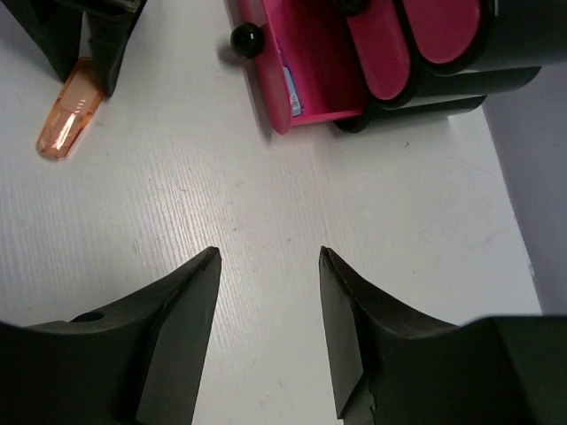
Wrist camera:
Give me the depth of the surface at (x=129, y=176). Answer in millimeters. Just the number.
279
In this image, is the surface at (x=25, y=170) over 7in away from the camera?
Yes.
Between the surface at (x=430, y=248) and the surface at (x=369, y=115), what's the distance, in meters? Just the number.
0.179
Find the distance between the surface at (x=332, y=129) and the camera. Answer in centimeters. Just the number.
37.4
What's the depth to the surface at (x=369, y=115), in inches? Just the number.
13.1
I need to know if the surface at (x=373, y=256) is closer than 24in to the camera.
Yes.
